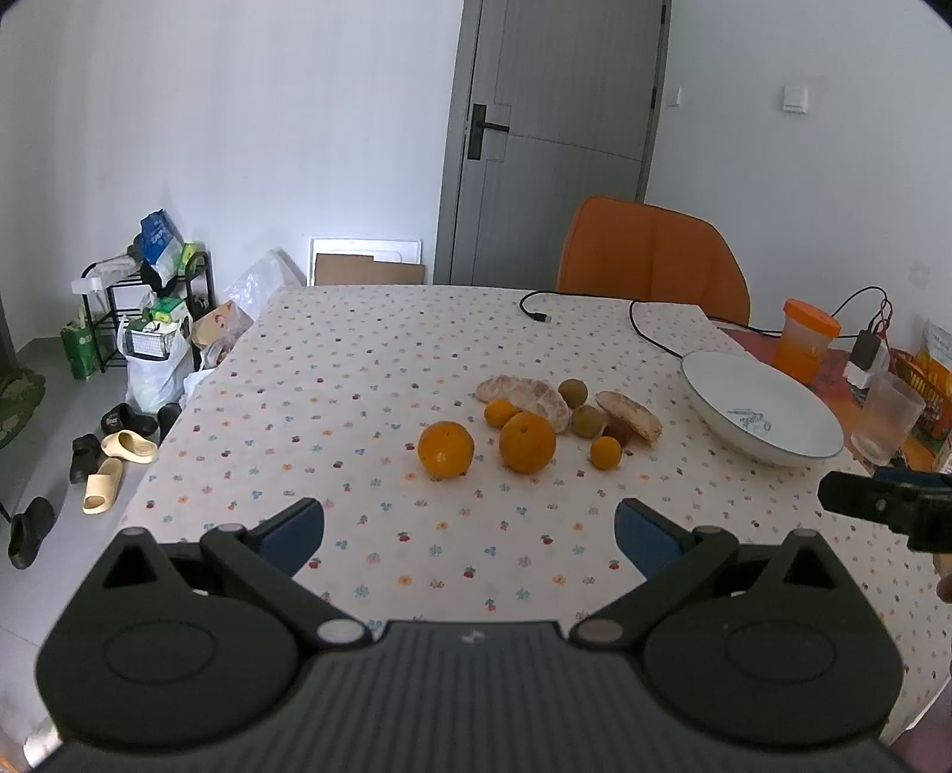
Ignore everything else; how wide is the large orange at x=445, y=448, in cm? about 4 cm
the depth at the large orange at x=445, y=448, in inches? about 12 in
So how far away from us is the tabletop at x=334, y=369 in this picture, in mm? about 412 mm
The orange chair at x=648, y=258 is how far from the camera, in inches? about 34 in
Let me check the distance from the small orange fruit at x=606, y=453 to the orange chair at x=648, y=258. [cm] about 70 cm
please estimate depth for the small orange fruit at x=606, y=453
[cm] about 32 cm
